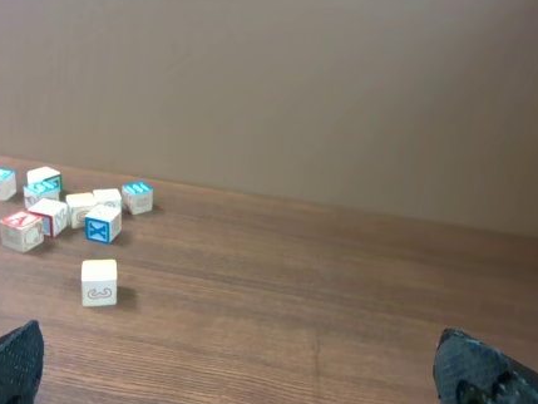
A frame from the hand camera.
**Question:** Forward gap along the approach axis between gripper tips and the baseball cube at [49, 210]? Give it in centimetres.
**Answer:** The gripper's remaining advance to be level with the baseball cube at [49, 210] is 33 centimetres.

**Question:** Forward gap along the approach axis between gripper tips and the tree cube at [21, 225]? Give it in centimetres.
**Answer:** The gripper's remaining advance to be level with the tree cube at [21, 225] is 30 centimetres.

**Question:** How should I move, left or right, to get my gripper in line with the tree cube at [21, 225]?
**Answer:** Horizontally, the tree cube at [21, 225] is offset from the gripper to the left.

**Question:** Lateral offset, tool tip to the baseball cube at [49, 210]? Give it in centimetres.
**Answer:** The side offset from the fingertips to the baseball cube at [49, 210] works out to 21 centimetres to the left.

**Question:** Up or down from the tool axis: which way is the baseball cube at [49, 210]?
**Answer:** To aim directly at the baseball cube at [49, 210], the end effector must shift, in its own frame, down.

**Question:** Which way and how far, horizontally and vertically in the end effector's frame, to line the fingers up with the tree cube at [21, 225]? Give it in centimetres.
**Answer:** The in-plane displacement from the gripper axis to the tree cube at [21, 225] amounts to 23 centimetres to the left and 13 centimetres down.

